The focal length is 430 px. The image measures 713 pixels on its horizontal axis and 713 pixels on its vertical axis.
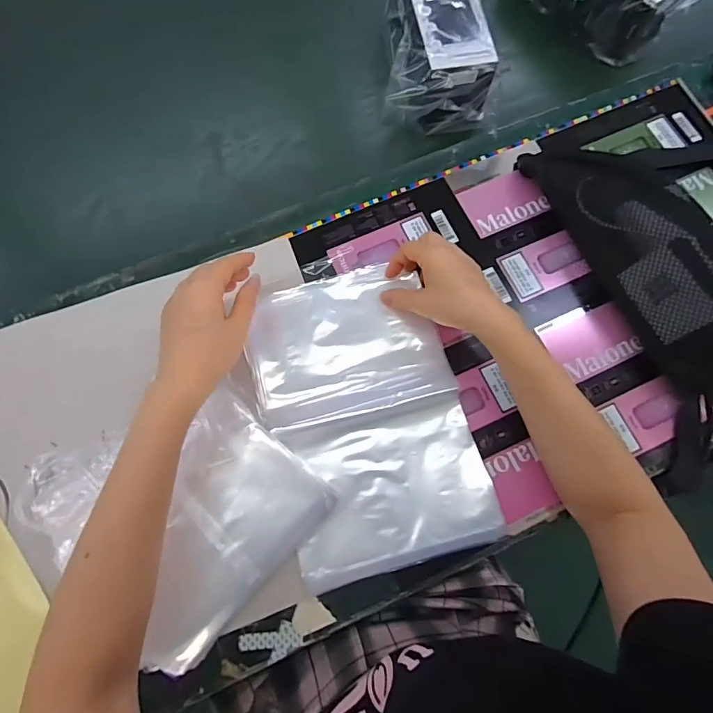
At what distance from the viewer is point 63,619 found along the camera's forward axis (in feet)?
0.869

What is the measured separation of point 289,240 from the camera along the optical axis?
468 mm

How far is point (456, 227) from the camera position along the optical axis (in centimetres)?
47.5

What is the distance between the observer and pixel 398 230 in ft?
1.554

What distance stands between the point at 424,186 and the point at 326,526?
373 mm

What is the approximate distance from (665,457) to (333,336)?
336mm

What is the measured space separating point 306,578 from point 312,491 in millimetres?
80

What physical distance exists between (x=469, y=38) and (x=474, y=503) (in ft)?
1.552

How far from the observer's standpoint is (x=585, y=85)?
0.626 meters

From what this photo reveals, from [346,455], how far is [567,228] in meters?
0.335

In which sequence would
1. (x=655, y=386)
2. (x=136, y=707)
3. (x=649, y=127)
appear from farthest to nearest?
(x=649, y=127) → (x=655, y=386) → (x=136, y=707)

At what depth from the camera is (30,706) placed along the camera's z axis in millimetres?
247

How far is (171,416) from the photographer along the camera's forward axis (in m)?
0.313

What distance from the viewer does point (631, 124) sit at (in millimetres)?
515

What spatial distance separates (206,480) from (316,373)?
13.8cm

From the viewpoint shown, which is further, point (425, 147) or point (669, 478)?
point (425, 147)

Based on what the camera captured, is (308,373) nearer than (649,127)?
Yes

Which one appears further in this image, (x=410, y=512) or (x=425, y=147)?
(x=425, y=147)

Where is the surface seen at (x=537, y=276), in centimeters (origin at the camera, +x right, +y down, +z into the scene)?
(19.2, -8.5, 45.9)

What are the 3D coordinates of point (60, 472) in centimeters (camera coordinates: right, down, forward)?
(-25.2, 9.9, 36.8)

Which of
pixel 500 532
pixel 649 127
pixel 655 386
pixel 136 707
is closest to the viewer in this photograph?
pixel 136 707

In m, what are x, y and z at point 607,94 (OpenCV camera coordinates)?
(0.299, -0.312, 0.515)

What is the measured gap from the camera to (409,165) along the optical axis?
1.634ft
